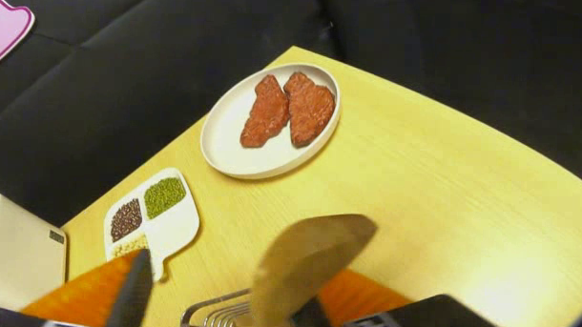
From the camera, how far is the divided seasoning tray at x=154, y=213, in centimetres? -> 38.6 centimetres
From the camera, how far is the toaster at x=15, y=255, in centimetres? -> 28.5 centimetres
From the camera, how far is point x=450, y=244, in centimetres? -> 23.7 centimetres
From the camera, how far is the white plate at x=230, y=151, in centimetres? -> 41.4 centimetres
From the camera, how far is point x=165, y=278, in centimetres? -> 32.2 centimetres
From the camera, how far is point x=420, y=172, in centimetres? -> 29.4 centimetres
